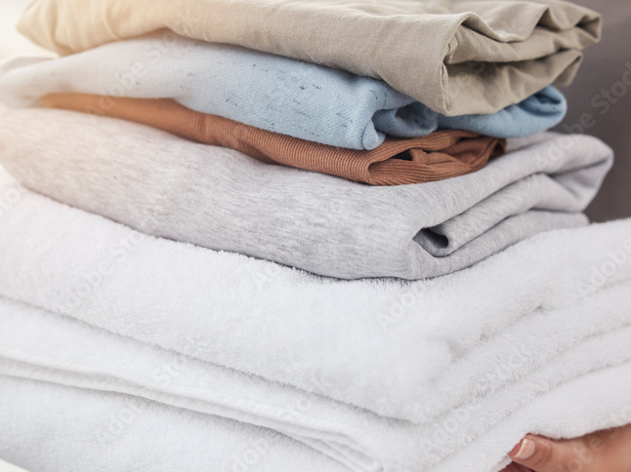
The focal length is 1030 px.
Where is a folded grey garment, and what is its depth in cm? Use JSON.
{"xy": [302, 196], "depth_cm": 41.9}
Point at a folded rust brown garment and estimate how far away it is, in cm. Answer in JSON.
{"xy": [304, 151], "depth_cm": 43.3}
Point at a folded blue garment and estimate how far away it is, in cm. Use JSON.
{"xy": [257, 90], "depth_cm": 43.2}
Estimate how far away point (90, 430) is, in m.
0.445
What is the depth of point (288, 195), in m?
0.422
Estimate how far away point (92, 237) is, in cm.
46.0
